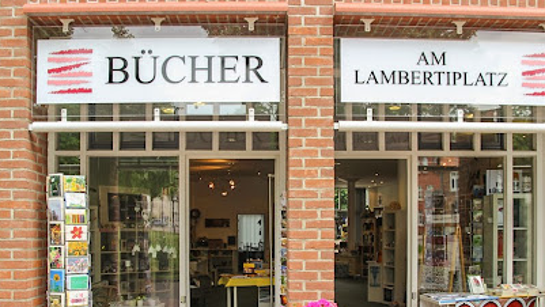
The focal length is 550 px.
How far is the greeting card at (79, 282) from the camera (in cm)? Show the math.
Endpoints: (67, 282), (89, 281)
True span ≈ 22.0 cm
Apparent span = √((89 - 67)² + (282 - 281)²) = 22 px
Distance from the camera = focal length × true span / apparent span = 550 × 22.0 / 22 = 550.0 cm
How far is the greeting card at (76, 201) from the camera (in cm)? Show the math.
Endpoints: (64, 200), (86, 200)
True span ≈ 21.6 cm
Apparent span = 86 - 64 = 22 px
Distance from the camera = focal length × true span / apparent span = 550 × 21.6 / 22 = 540.0 cm
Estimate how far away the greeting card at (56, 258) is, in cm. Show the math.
Endpoints: (56, 246), (56, 269)
True span ≈ 21.9 cm
Apparent span = 269 - 246 = 23 px
Distance from the camera = focal length × true span / apparent span = 550 × 21.9 / 23 = 523.7 cm
